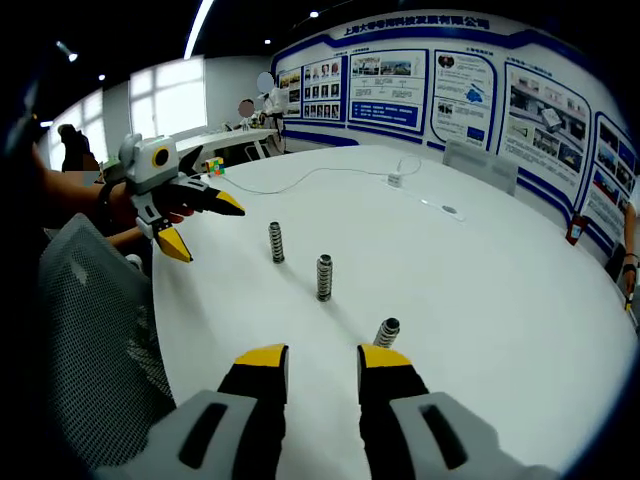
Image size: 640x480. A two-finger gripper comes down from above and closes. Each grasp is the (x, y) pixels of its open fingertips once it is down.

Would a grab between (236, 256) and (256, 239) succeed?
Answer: No

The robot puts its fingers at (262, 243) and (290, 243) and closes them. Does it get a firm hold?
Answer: Yes

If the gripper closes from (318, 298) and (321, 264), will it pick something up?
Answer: Yes

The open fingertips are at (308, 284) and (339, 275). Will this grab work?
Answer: Yes

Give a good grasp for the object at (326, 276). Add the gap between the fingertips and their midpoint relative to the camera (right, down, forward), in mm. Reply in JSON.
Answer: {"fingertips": [[306, 279], [342, 280]], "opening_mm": 38, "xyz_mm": [1, 35, 222]}

